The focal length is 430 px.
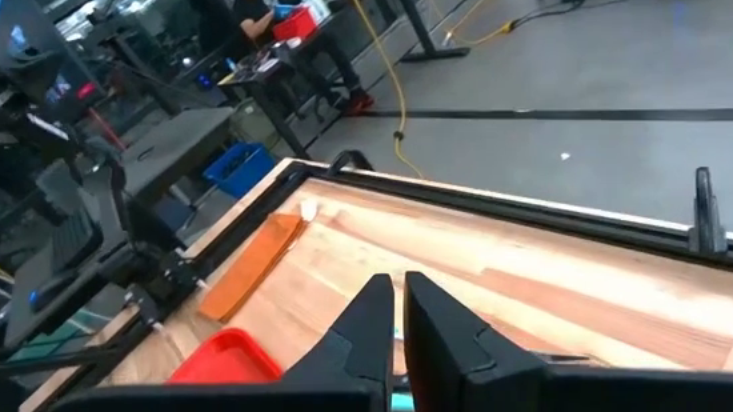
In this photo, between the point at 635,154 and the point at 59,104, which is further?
the point at 635,154

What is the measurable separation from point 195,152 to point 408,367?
1.17m

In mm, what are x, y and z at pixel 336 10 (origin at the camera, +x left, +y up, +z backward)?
(179, 1149, -2540)

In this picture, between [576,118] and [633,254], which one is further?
[576,118]

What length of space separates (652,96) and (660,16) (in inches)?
29.75

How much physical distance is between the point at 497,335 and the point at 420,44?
3.94 meters

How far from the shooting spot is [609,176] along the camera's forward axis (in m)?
1.68

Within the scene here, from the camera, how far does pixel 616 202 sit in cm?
157.5

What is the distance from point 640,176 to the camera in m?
1.60

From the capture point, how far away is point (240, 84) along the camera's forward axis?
96.94 inches

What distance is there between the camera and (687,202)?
1.43 m

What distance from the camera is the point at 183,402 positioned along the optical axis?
33 mm

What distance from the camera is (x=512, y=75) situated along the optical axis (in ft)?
8.72

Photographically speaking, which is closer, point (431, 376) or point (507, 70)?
point (431, 376)

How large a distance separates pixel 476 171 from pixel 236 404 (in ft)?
7.14

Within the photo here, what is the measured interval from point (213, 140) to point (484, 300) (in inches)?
37.00

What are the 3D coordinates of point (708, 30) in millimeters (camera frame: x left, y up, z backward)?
(-1578, 813, -2046)

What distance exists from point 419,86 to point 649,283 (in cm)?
302.8

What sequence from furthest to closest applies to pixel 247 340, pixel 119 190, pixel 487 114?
pixel 487 114, pixel 119 190, pixel 247 340

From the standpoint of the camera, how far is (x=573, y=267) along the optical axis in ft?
1.47

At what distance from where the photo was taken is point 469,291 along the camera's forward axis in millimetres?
490

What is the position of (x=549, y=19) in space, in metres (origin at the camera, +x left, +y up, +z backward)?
(-1.235, 1.261, -2.964)

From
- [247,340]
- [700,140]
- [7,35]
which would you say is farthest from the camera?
[700,140]
